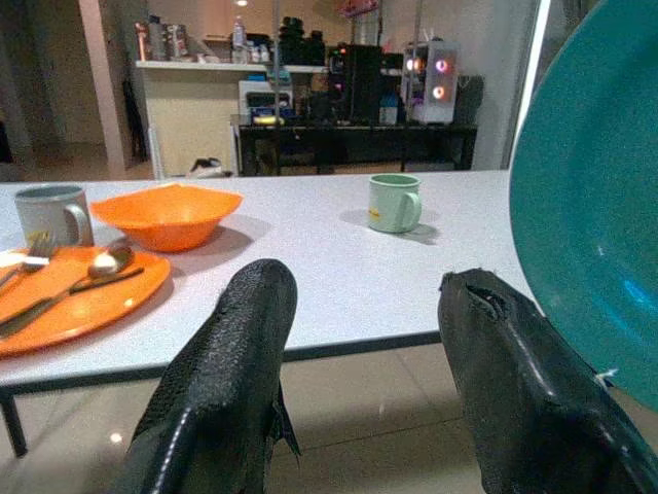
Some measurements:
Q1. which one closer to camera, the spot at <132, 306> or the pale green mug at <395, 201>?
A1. the spot at <132, 306>

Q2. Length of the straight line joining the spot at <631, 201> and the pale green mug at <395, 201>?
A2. 464 mm

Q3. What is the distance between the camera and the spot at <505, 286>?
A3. 82 mm

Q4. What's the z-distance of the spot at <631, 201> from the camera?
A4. 177 mm

